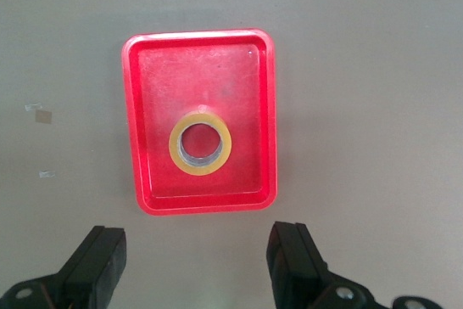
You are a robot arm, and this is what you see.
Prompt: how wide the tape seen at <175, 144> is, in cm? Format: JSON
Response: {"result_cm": 11.0}

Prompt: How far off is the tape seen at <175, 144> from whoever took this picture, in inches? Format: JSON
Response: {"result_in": 22.8}

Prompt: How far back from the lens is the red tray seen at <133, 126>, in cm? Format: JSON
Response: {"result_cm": 59.0}

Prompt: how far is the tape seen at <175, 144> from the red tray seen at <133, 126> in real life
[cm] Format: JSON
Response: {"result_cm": 8.5}

